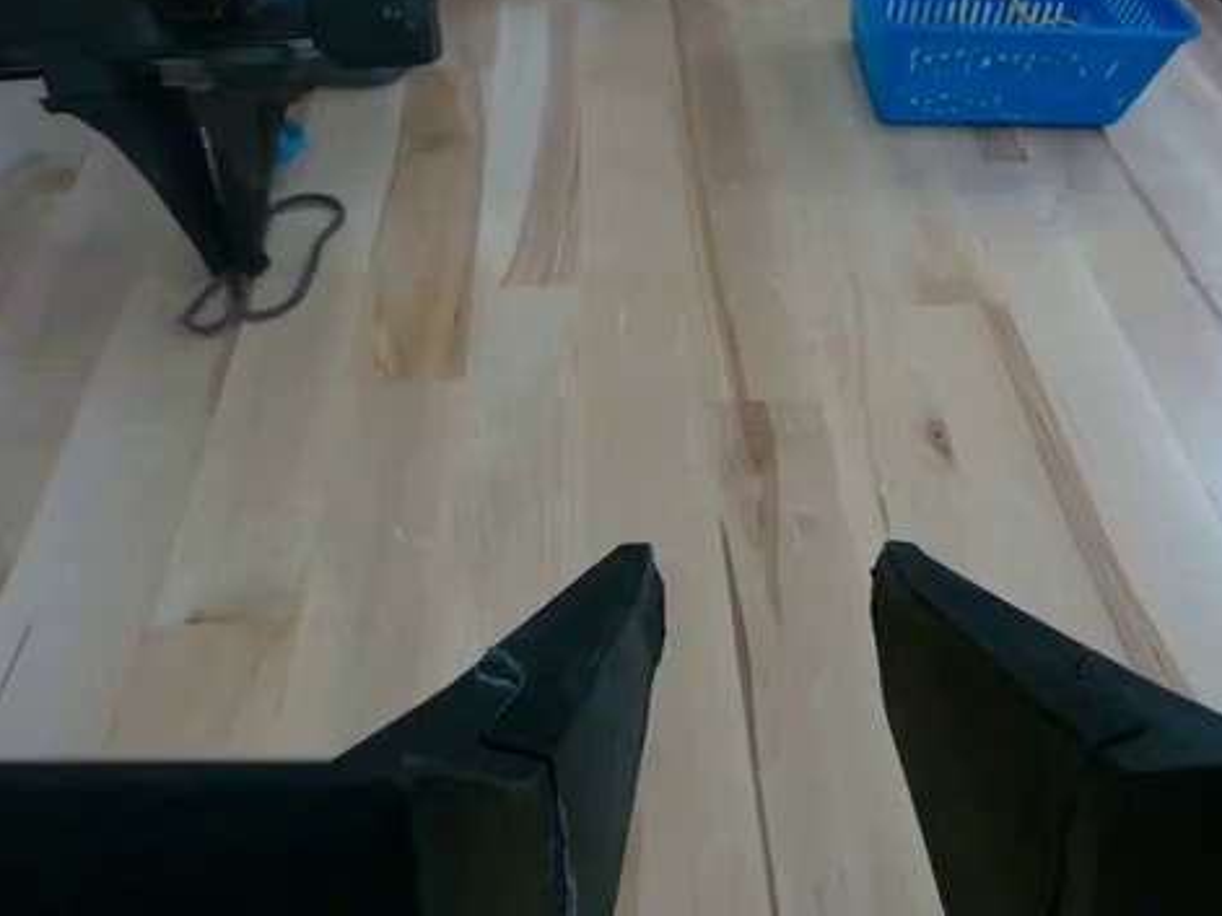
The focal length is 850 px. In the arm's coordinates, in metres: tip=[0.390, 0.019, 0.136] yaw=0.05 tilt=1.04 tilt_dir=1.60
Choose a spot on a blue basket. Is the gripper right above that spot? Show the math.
Blue basket: at (971, 63)
Where the gripper would land: (723, 859)
Error right in the picture ≈ 0.119 m
Error up in the picture ≈ 0.331 m
Picture right, in the arm's axes = (cos(yaw), sin(yaw)) = (cos(0.05), sin(0.05)) = (0.999, 0.050)
Picture up, in the arm's axes = (-sin(yaw), cos(yaw)) = (-0.050, 0.999)
Move = error right * picture right + error up * picture up = 0.119 * (0.999, 0.050) + 0.331 * (-0.050, 0.999) = (0.102, 0.337) m
New position = tip + move = (0.390, 0.019) + (0.102, 0.337) = (0.492, 0.356) m
Length of the move = sqrt(0.102^2 + 0.337^2) = 0.352 m
Lined up (within 0.02 m)? 0.352 >= 0.02, so no
